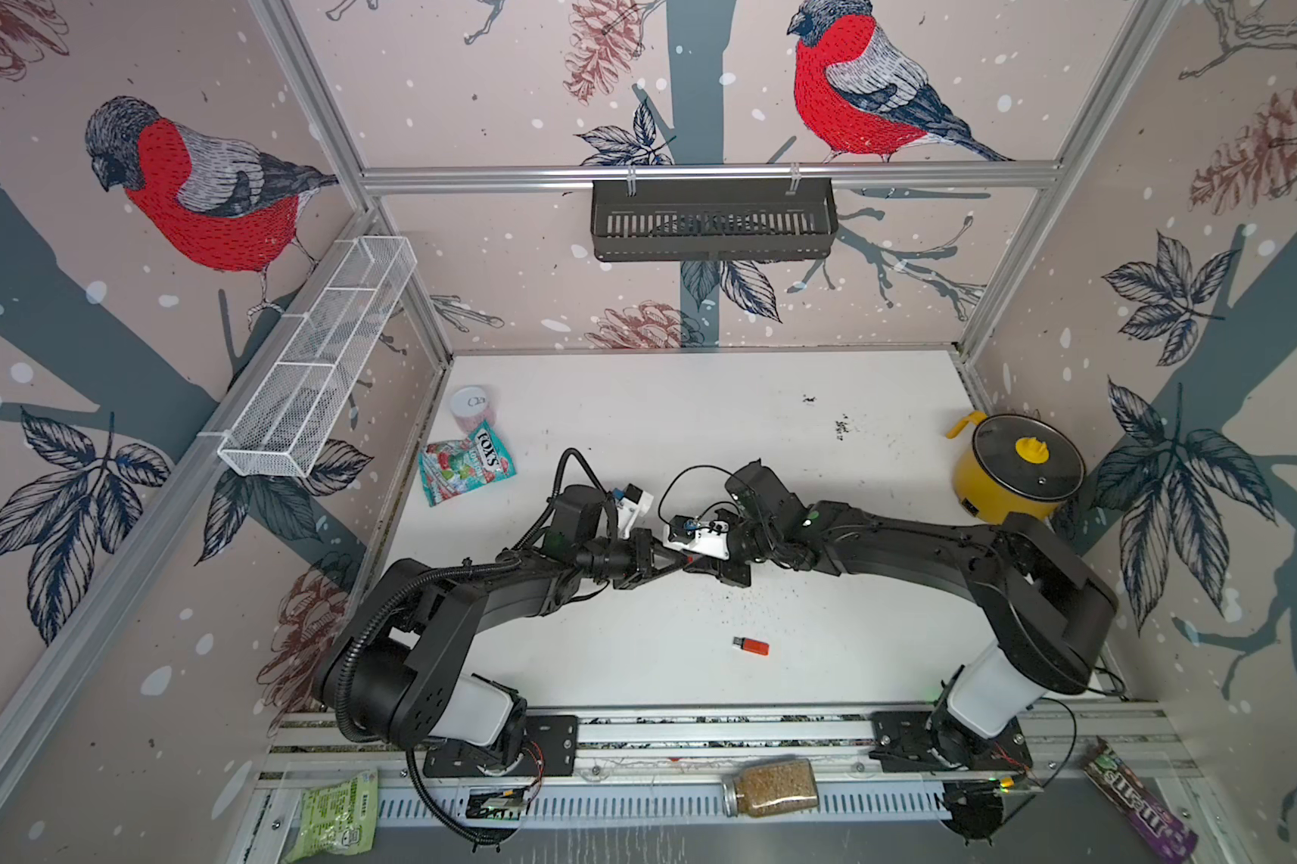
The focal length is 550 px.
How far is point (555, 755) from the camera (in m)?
0.73
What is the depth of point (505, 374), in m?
1.22
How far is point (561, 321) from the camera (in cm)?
122.4
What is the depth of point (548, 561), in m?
0.69
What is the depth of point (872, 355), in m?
1.25
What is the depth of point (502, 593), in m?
0.55
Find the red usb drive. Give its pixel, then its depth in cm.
(744, 644), 83.0 cm
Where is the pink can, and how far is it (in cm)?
(470, 406), 107.1 cm
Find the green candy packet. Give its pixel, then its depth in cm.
(447, 468), 99.4 cm
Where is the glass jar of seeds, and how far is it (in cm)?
(768, 787), 67.4 cm
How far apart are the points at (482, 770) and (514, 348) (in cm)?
82.2
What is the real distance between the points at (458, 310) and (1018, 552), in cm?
109.6
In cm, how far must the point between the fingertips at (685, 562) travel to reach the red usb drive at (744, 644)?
15.1
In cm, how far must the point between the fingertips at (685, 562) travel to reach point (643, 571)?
10.5
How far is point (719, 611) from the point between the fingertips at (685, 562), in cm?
10.6
